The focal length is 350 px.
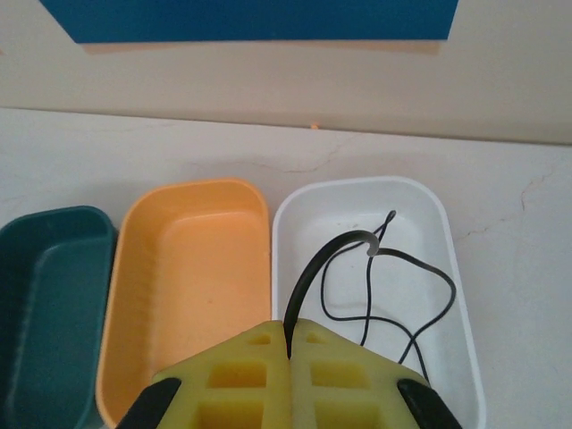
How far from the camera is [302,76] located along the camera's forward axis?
39.8 cm

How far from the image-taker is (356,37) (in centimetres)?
33.7

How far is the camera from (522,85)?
1.143 feet

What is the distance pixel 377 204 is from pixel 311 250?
3.48 inches

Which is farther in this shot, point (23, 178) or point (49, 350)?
point (23, 178)

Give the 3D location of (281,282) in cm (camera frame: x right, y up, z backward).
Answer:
(-0.3, -6.5, -33.4)

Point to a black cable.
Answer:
[326, 255]

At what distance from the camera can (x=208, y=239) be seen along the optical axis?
1.384 ft

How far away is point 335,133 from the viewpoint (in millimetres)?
455

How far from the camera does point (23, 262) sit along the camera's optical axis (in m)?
0.432

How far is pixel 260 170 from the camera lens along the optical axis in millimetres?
453

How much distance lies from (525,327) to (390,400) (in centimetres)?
35.2

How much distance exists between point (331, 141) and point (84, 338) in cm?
37.8

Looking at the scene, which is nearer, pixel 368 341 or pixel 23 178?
pixel 368 341

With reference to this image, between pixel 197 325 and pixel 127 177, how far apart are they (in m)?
0.236

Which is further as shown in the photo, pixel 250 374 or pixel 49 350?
pixel 49 350

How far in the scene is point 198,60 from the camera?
15.99 inches

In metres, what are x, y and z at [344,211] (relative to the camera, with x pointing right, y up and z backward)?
(0.067, 0.004, -0.389)
